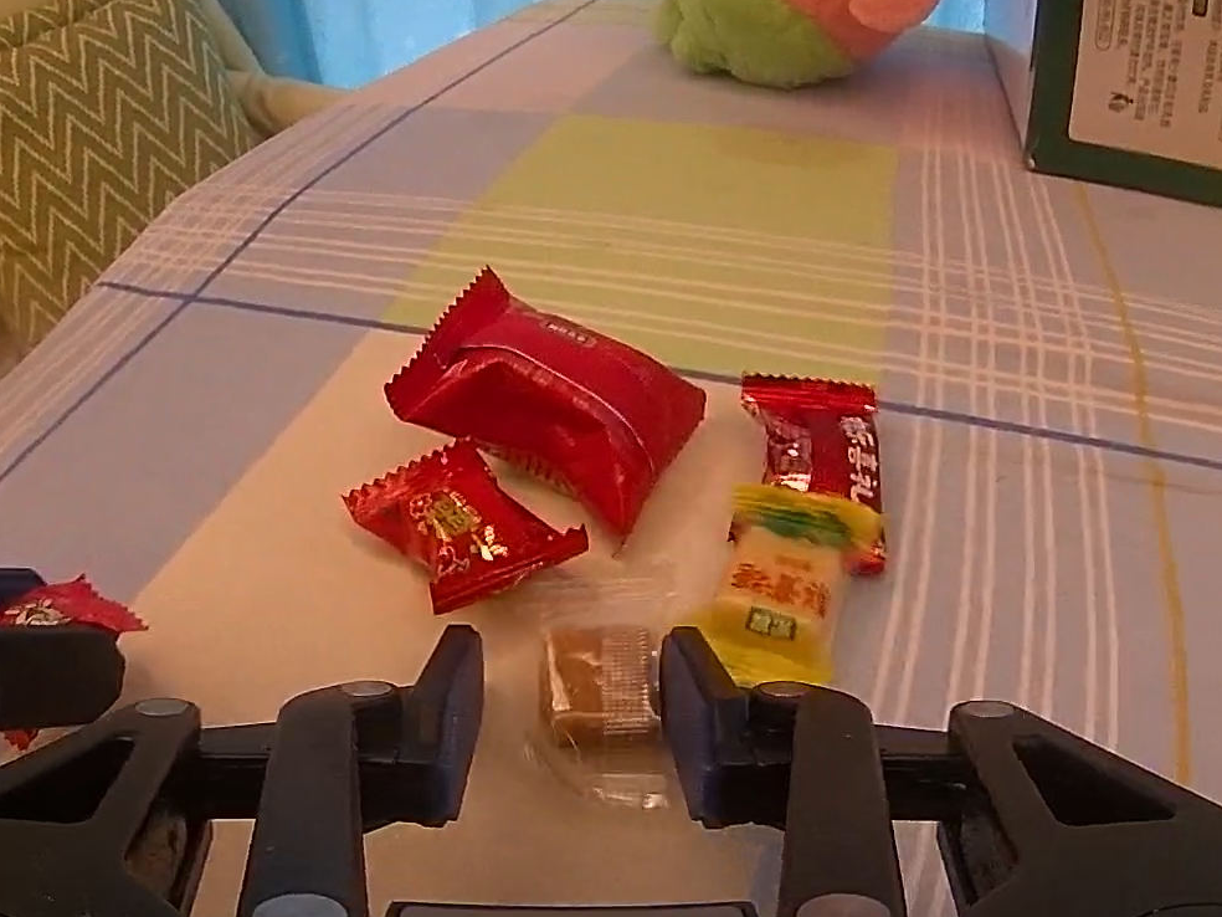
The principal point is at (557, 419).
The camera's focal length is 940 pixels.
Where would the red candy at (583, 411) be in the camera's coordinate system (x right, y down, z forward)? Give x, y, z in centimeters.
(0.3, -0.3, 19.8)
